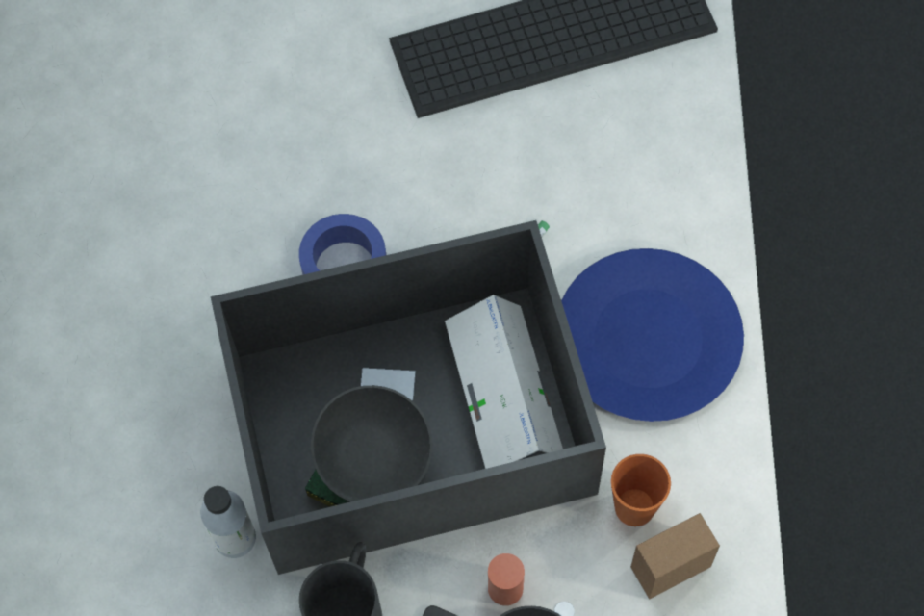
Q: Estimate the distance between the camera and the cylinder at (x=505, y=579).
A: 1.99 m
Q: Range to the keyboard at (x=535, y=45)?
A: 2.36 m
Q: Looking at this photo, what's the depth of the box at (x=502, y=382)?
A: 2.08 m
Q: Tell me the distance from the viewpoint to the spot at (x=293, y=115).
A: 2.34 m
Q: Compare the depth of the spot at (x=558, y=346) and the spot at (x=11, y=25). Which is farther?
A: the spot at (x=11, y=25)
